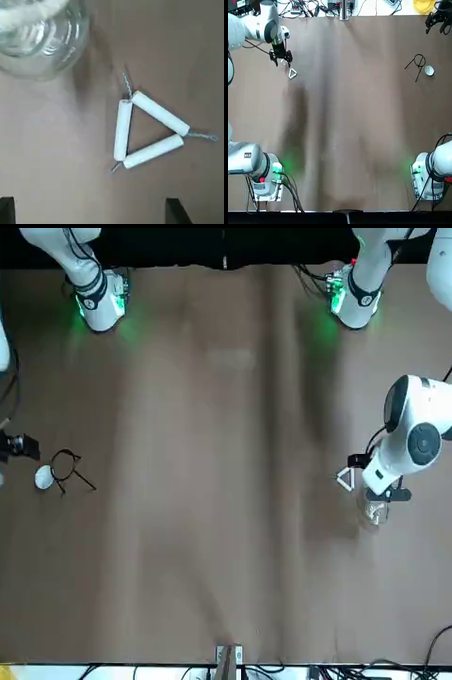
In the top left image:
Query: Measure how far the lamp near x=28, y=22 is from the gripper's fingertips.
Result: 4.2 inches
